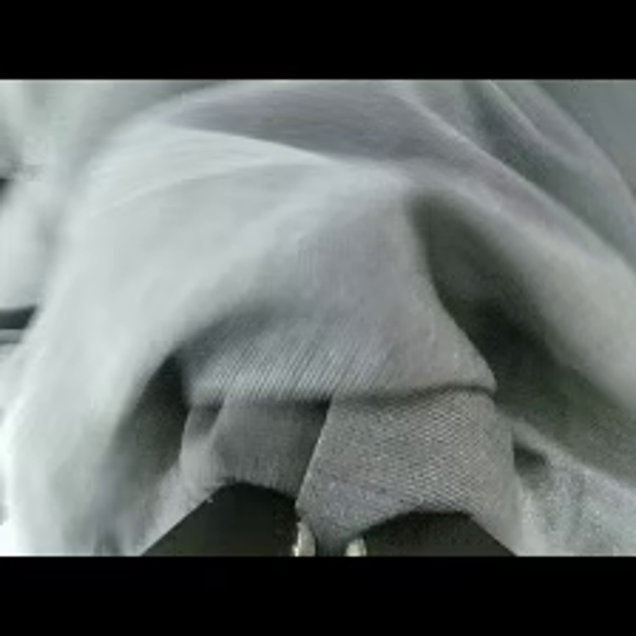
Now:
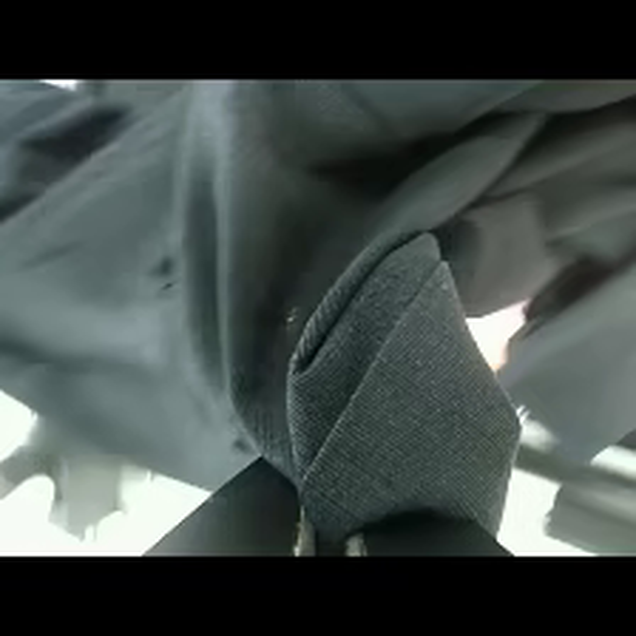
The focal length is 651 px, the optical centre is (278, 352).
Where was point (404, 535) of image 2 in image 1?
on the gripper
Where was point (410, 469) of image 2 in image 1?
moved
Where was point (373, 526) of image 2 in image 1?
on the gripper
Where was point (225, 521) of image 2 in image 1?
on the gripper
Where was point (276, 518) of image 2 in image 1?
on the gripper
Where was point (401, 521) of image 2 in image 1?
on the gripper
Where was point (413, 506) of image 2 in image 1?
on the gripper
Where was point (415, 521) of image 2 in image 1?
on the gripper
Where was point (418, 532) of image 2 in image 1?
on the gripper
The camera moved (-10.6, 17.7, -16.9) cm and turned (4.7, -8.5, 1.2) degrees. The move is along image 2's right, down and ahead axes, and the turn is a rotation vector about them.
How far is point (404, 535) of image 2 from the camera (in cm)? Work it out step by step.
Match in image 1: it moves with the camera, so can't triangulate
Depth ≈ 11.1 cm
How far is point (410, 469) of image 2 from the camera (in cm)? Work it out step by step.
Match in image 1: it moved, so can't triangulate
Depth ≈ 11.7 cm
